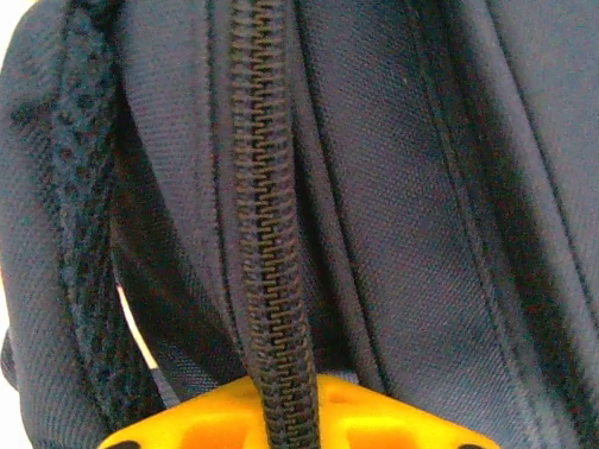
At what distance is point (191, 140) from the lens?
6.7 centimetres

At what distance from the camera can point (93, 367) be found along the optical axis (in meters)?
0.079

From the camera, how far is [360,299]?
85mm

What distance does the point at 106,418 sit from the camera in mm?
81

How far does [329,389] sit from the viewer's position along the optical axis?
0.269 feet

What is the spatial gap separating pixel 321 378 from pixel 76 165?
0.056 meters

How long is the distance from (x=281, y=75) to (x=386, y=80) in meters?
0.027

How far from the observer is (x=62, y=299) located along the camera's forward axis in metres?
0.076

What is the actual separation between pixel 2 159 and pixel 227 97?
1.49 inches

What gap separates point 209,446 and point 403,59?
0.072m

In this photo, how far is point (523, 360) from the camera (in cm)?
9.0

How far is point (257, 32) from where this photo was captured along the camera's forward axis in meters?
0.061

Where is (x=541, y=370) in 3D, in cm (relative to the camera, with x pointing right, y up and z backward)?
(4.8, -2.9, -9.1)

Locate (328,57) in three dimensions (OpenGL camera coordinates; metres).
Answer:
(0.005, 0.028, -0.079)

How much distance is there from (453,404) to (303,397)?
0.127 ft

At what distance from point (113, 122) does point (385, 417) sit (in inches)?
2.51

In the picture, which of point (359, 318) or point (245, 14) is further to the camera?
point (359, 318)

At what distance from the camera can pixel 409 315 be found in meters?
0.086

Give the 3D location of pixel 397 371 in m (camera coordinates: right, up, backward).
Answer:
(0.018, -0.027, -0.087)

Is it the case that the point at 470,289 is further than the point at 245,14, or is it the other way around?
the point at 470,289
